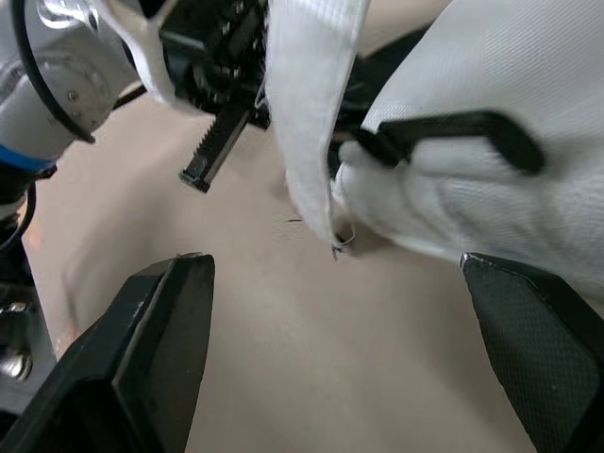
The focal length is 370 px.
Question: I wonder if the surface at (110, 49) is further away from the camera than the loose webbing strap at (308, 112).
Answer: yes

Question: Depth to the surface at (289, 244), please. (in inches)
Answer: 7.0

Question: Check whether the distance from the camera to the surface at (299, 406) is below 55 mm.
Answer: no

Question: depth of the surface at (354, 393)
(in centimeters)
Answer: 12.3

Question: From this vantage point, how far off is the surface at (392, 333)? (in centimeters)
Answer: 12.5

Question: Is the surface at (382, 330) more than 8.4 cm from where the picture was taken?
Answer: yes

